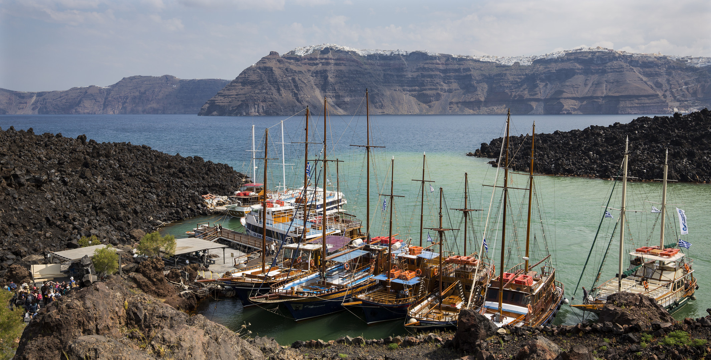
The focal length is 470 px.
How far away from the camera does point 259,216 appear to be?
42.8 m

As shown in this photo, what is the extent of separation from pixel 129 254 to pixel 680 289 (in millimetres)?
36325

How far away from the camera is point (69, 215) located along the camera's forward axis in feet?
134

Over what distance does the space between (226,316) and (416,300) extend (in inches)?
442

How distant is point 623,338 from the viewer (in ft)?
60.1

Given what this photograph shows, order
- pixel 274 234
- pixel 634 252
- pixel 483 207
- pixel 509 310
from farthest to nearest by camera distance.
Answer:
pixel 483 207 → pixel 274 234 → pixel 634 252 → pixel 509 310

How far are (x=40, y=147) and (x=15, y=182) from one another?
577 inches

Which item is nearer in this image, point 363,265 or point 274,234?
point 363,265

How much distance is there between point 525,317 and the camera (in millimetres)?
23531

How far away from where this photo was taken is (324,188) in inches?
1304

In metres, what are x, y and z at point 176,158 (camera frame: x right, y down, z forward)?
(-27.30, -3.23, 71.69)

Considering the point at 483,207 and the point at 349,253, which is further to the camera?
the point at 483,207

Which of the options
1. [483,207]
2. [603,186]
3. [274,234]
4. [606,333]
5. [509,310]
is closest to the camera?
[606,333]

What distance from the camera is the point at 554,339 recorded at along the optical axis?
65.4ft

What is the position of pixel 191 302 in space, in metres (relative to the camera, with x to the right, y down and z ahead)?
(-9.68, 7.22, 27.69)

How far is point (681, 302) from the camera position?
28.0m

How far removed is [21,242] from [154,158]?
113ft

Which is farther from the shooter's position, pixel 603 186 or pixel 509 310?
pixel 603 186

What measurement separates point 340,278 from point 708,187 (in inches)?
2567

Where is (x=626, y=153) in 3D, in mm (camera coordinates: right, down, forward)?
(15375, -1488, 26734)

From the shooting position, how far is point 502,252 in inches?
978

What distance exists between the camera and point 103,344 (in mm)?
10672

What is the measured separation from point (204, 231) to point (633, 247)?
37494mm
